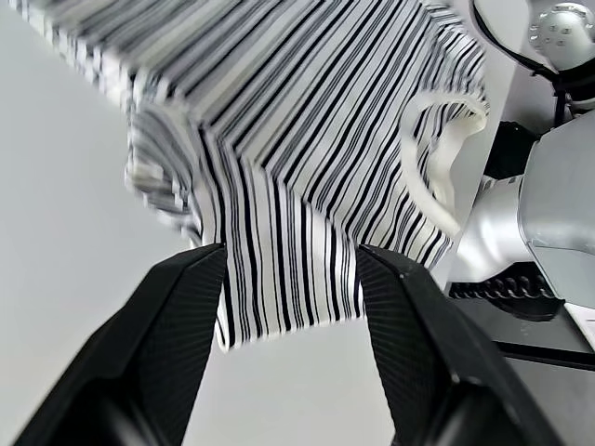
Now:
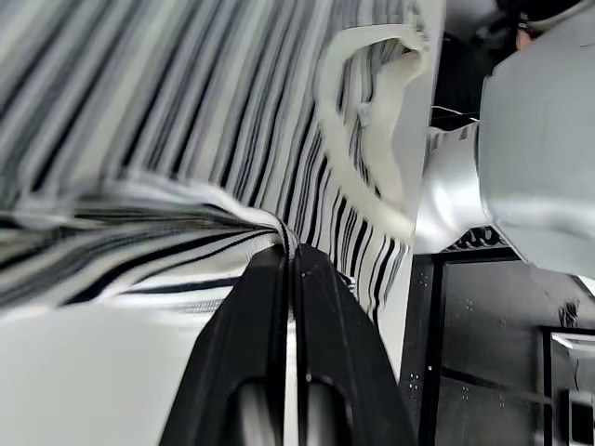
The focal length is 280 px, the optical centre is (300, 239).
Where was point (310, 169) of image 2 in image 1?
[387, 170]
